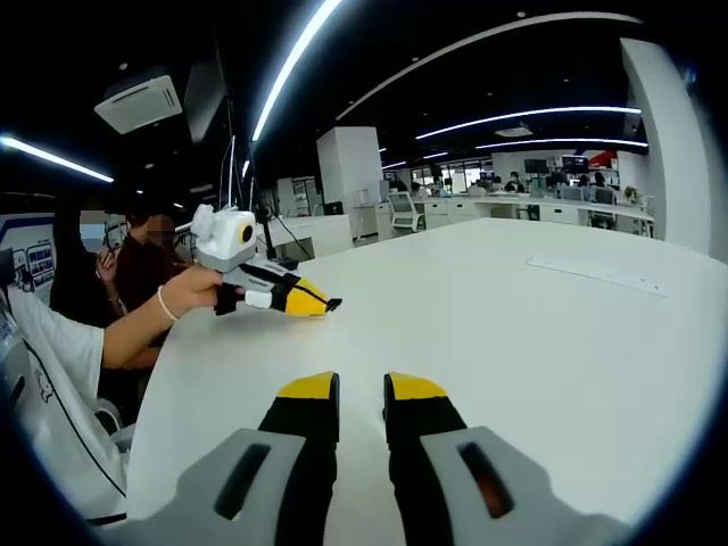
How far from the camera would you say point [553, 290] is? 26.5 cm
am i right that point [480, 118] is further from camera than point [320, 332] Yes
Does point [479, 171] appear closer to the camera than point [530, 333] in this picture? No
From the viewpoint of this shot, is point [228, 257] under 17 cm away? No
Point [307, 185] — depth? 538.0 cm
